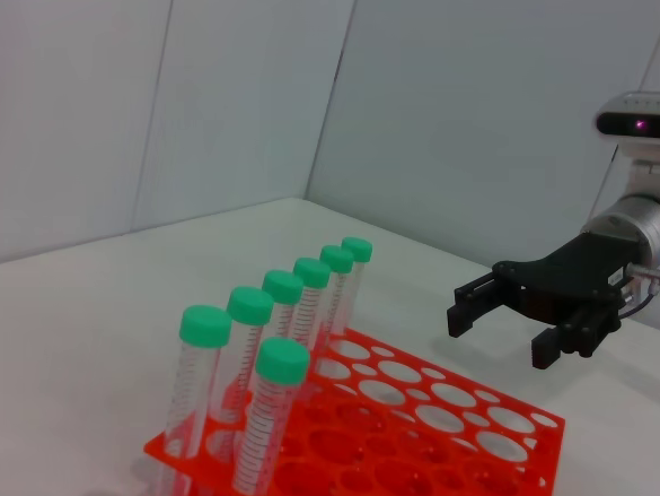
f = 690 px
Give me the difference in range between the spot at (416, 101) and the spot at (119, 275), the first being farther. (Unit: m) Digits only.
0.370
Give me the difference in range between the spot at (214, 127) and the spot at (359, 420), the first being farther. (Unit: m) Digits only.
0.386
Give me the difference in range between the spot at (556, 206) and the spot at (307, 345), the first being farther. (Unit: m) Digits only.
0.504
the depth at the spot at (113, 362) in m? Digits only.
0.451
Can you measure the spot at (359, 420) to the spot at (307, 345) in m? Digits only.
0.057
